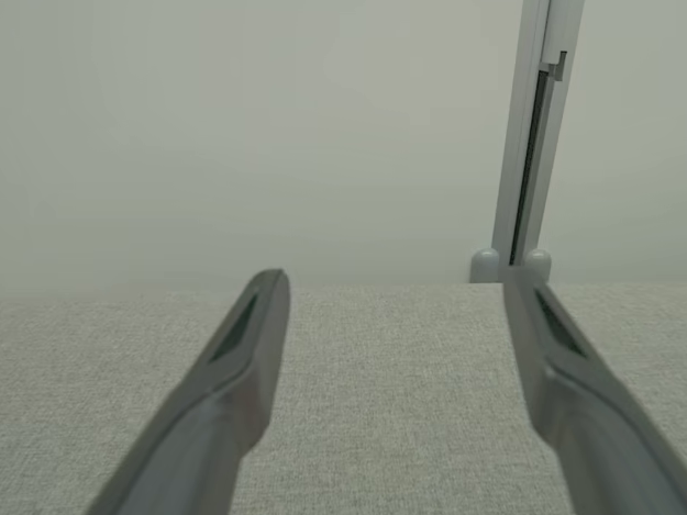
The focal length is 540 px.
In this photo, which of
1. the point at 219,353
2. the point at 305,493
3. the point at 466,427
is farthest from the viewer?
the point at 466,427

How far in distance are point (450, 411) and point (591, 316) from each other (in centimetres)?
15.1

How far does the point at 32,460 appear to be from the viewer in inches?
10.43

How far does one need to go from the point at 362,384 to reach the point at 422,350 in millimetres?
49

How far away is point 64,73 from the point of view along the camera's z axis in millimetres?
650

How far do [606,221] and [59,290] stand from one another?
0.759m

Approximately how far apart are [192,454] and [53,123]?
2.350 feet

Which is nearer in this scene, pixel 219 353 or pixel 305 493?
pixel 219 353

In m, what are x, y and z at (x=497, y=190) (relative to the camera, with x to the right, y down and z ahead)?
(0.207, -0.090, 0.702)

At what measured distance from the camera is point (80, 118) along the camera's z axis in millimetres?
674

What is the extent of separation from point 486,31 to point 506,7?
0.112 ft

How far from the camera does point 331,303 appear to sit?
1.291 feet

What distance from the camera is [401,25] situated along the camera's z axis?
2.004 ft

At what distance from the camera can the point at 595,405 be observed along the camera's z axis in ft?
0.233

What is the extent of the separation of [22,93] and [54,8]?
0.110 m

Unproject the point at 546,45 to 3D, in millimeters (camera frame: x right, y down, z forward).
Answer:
(244, -256, 616)

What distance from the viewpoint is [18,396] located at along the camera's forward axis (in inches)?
12.21

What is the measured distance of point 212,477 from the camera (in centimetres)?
6.9

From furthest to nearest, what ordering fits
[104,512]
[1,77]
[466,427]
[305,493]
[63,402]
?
1. [1,77]
2. [63,402]
3. [466,427]
4. [305,493]
5. [104,512]

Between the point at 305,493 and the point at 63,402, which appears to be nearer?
the point at 305,493

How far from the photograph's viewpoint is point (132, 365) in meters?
0.331

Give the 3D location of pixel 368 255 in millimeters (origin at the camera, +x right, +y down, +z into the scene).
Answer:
(37, -3, 751)

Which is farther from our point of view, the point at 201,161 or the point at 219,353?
the point at 201,161
